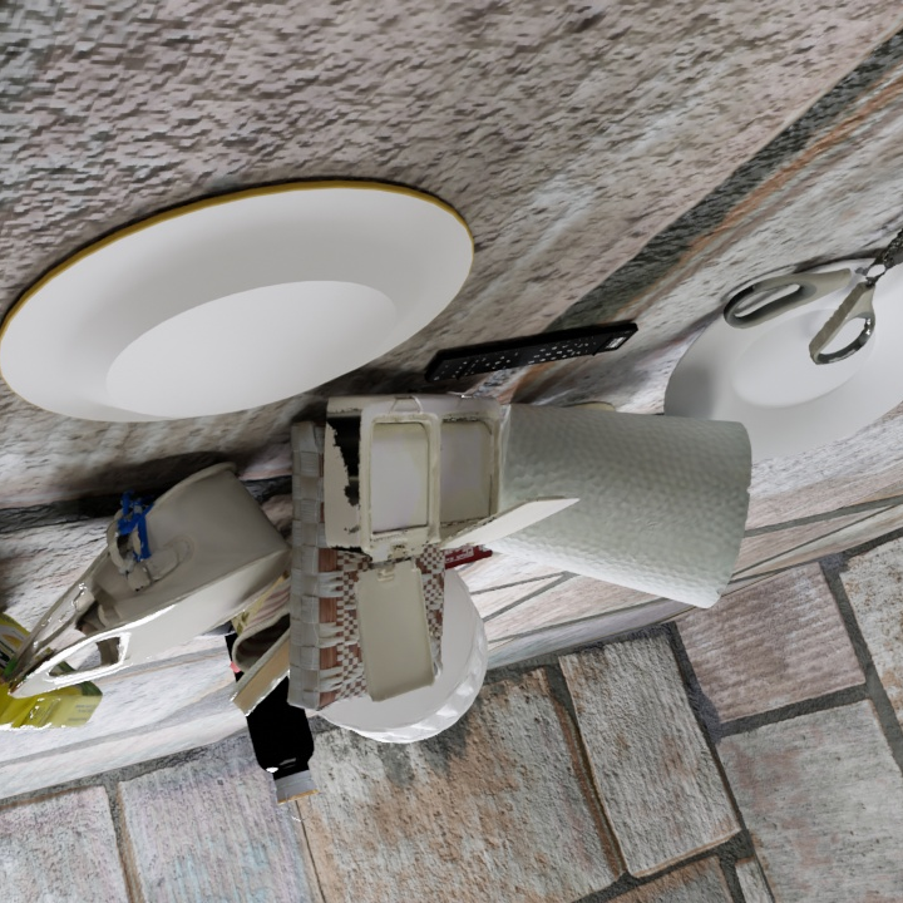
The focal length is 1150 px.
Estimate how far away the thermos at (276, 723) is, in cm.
118.8
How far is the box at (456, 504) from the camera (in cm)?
69.6
